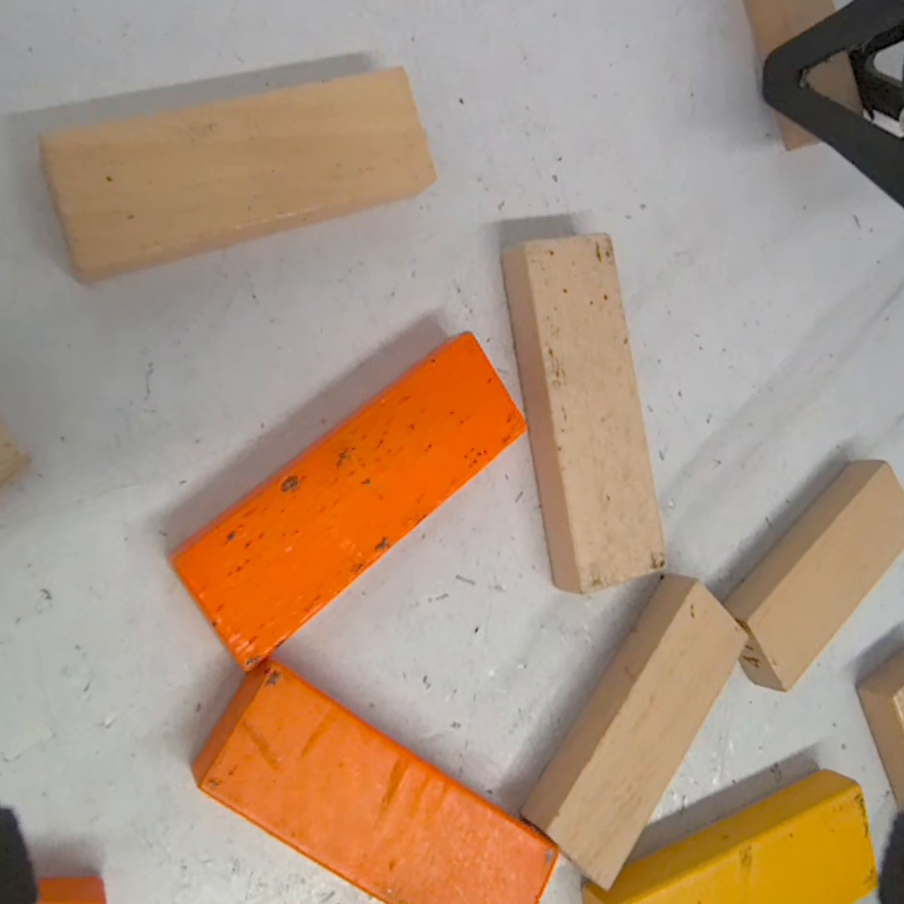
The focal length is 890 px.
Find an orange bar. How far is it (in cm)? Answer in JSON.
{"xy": [307, 533], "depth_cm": 20.5}
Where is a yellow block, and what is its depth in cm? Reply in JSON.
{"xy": [730, 891], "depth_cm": 23.9}
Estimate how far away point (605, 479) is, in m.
0.239
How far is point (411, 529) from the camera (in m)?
0.216
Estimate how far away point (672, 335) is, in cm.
27.1
